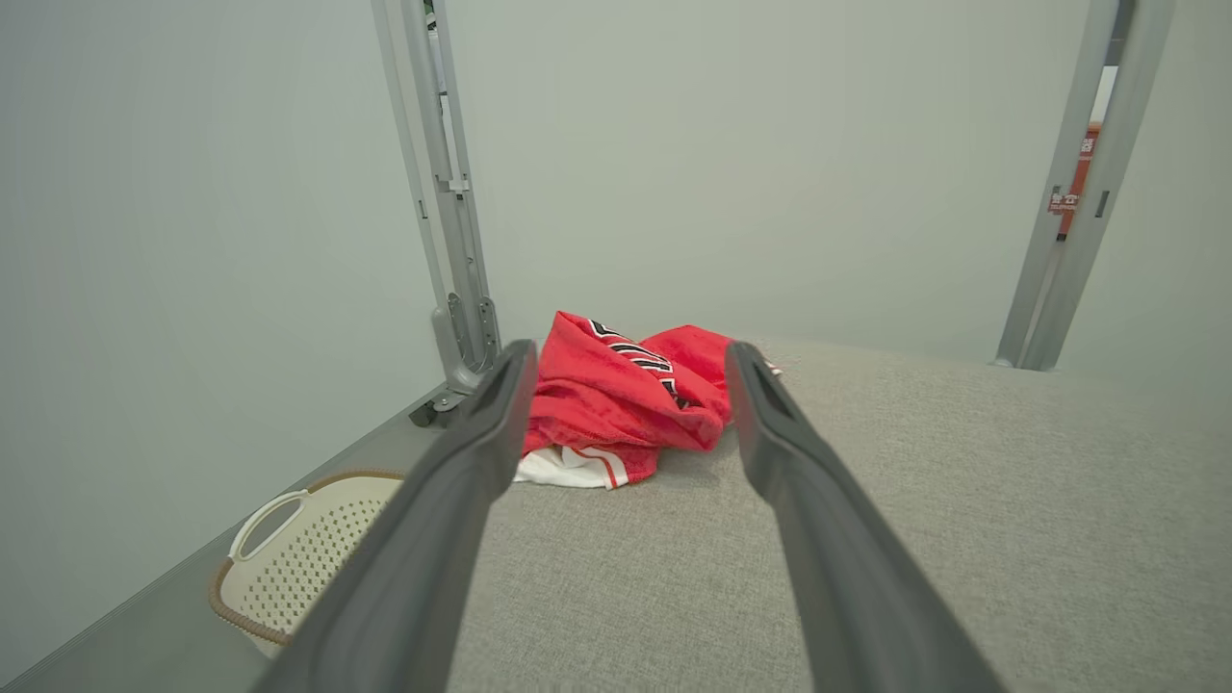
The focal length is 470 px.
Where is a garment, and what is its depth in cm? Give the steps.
Location: (626, 398)
Opposite edges: (620, 486), (635, 342)
Size in pixels = √((635 − 620)² + (486 − 342)²) = 145 px
Real size ≈ 10.7 cm
Depth = focal length × real size / size in pixels = 470 × 10.7 / 145 = 34.7 cm
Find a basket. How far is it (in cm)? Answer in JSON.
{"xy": [309, 558], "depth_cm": 64.2}
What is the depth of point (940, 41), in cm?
59.4
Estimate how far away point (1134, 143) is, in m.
0.546
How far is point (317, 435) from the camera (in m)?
0.785
